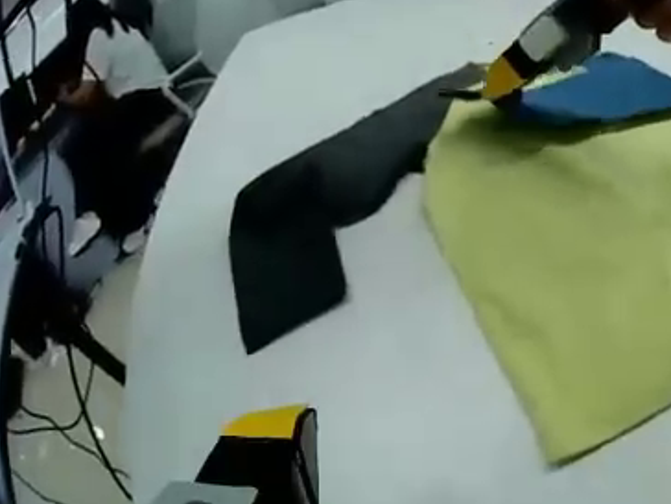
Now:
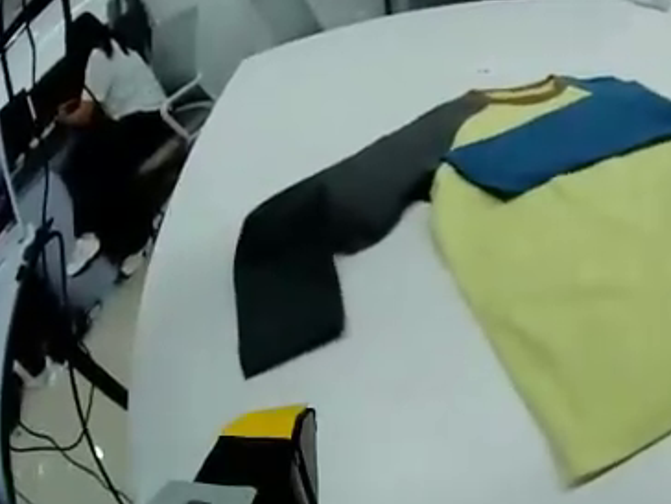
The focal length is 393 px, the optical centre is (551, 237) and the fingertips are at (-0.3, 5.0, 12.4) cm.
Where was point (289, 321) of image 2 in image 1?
[286, 296]
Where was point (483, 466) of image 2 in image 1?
[470, 444]
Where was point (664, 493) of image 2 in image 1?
[652, 476]
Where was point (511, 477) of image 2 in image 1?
[498, 457]
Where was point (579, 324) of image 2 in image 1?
[566, 299]
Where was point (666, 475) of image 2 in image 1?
[652, 458]
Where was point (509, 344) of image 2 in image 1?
[496, 321]
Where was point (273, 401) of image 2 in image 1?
[273, 390]
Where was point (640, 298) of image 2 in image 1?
[630, 273]
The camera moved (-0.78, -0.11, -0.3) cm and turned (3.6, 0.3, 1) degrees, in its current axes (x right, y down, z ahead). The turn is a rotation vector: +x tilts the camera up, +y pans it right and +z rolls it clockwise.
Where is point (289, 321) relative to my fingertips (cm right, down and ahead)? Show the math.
Match in image 1: (286, 296)
Lens distortion: too large to triangulate
Estimated depth ≈ 22.1 cm
Right of the camera ≈ -17.9 cm
Down from the camera ≈ 5.8 cm
From the fingertips = (right, down, depth) − fingertips = (-17.9, 5.8, 22.1) − (-0.3, 5.0, 12.4) = (-17.6, 0.8, 9.7) cm
Would closing now pinch that exact spot? no
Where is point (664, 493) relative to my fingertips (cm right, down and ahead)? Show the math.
Match in image 1: (652, 476)
Lens distortion: too large to triangulate
Estimated depth ≈ 16.7 cm
Right of the camera ≈ 5.9 cm
Down from the camera ≈ 13.4 cm
From the fingertips = (right, down, depth) − fingertips = (5.9, 13.4, 16.7) − (-0.3, 5.0, 12.4) = (6.2, 8.4, 4.3) cm
Would closing now pinch that exact spot? no
